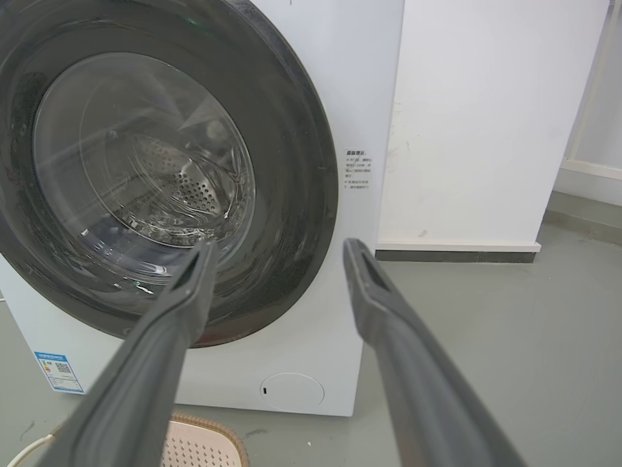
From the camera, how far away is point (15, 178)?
372mm

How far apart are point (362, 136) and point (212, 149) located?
19.7 cm

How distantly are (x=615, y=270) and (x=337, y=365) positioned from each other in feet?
3.229

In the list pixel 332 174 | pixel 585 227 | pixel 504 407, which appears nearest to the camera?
pixel 332 174

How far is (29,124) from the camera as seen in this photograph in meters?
0.352

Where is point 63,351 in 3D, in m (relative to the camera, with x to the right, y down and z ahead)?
(-0.456, 0.220, 0.539)

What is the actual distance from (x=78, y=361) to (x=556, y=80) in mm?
1146

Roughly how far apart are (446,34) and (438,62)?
0.189 feet

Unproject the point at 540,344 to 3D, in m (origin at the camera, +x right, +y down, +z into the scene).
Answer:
(0.507, 0.248, 0.758)

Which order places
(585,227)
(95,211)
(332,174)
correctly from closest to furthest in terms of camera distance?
(332,174) → (95,211) → (585,227)

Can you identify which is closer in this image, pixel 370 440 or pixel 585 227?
pixel 370 440

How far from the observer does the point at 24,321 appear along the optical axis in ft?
1.629

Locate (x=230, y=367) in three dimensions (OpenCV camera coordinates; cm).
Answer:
(-13.9, 23.1, 54.2)

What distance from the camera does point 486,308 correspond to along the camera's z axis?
0.866m

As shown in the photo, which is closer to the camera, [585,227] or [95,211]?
[95,211]

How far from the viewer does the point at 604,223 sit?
1.136m

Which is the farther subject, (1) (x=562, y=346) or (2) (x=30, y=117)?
(1) (x=562, y=346)

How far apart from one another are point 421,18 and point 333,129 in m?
0.574

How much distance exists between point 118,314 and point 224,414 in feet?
0.962

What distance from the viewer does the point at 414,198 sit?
0.923 metres

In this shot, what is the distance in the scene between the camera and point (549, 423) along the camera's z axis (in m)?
0.597

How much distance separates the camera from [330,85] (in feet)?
1.034

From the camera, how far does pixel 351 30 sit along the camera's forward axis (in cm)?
30.0
